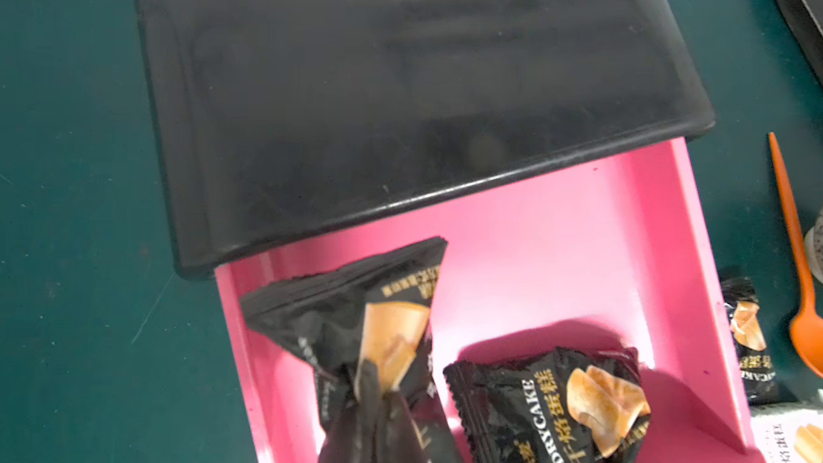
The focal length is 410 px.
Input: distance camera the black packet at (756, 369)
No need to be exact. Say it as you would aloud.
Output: Twenty-eight centimetres.
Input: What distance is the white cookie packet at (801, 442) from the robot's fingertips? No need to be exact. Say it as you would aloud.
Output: Thirty-six centimetres.
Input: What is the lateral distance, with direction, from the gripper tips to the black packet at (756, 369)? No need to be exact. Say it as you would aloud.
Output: Right: twenty-six centimetres.
